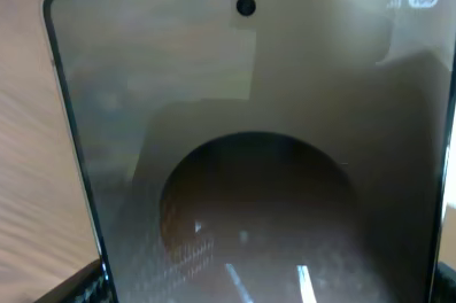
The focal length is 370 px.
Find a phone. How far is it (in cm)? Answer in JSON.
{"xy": [257, 90], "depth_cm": 7.5}
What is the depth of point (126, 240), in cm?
8.6
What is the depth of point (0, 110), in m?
0.243
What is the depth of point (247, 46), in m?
0.072
